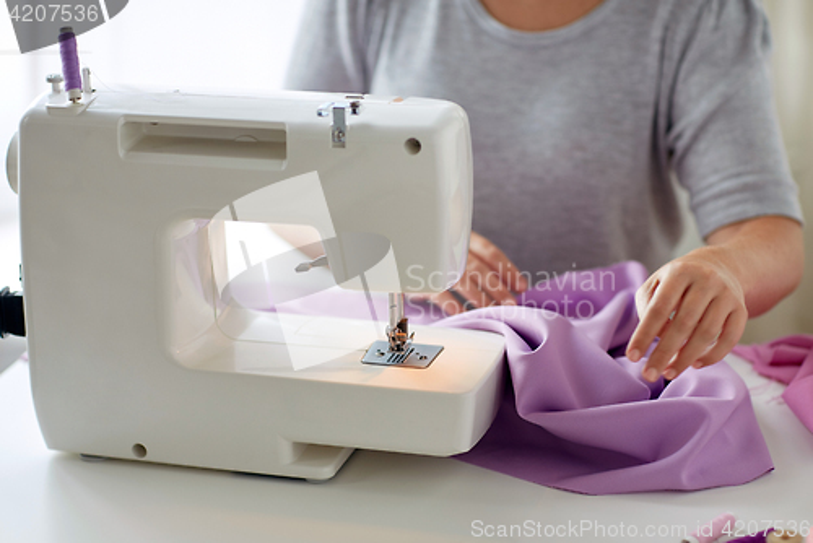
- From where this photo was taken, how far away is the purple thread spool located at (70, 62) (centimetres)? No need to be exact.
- 93 centimetres
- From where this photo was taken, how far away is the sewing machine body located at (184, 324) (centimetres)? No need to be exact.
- 96 centimetres
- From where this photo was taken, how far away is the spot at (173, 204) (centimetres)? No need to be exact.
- 92 centimetres
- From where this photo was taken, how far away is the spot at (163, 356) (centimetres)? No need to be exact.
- 95 centimetres
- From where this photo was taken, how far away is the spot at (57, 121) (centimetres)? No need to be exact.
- 92 centimetres
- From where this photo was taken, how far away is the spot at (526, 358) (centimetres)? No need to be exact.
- 96 centimetres
